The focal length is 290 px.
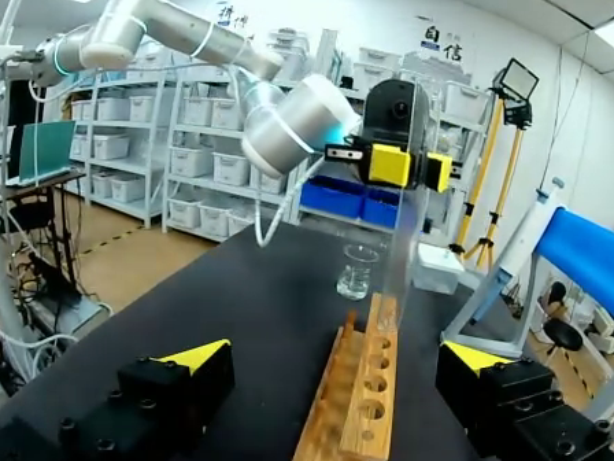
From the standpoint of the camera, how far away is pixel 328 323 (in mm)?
431

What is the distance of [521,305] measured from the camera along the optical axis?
83.38 inches

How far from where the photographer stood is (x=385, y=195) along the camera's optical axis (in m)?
2.271

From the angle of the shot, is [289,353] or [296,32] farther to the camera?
[296,32]

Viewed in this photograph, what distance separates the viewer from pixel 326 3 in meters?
2.026

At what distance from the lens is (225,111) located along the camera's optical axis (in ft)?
6.602

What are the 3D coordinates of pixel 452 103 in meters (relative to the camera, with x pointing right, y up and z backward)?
(0.924, 0.844, -1.580)

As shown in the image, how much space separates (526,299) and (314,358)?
0.353m

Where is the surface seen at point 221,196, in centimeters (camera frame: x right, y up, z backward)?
(-77.9, 30.7, -253.6)

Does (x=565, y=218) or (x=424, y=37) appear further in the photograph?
(x=424, y=37)

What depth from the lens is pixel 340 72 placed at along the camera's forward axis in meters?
2.139

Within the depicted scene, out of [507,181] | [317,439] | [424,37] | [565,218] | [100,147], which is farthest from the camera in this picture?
[100,147]

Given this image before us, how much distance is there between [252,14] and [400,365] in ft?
9.958

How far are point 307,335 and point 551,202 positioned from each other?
38.2 cm

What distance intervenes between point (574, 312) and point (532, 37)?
254.6cm

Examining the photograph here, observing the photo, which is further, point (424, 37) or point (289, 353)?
point (424, 37)

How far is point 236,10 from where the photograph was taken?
223.6cm

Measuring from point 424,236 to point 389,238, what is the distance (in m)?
0.329

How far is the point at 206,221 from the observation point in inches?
88.64

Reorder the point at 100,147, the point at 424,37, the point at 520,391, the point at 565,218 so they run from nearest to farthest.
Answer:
the point at 520,391
the point at 565,218
the point at 424,37
the point at 100,147

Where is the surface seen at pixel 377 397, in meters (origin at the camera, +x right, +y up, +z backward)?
(0.054, -0.133, -0.199)

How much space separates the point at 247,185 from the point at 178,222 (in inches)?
28.49

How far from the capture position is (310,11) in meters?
2.085
